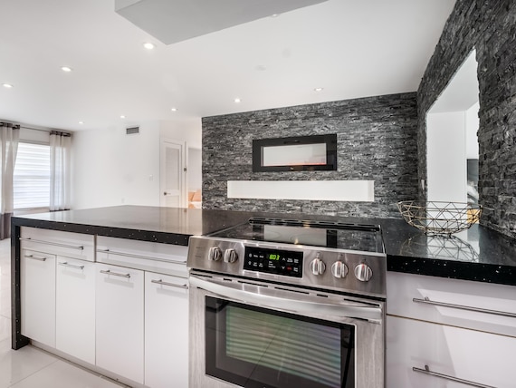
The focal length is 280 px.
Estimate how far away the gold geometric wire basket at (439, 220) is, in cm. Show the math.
Edges: (399, 211), (481, 214)
Real size ≈ 34.7 cm
Apparent size = sqrt((481 - 399)^2 + (214 - 211)^2) = 82 px
Distance from the camera = focal length * real size / apparent size = 280 * 34.7 / 82 = 118.5 cm
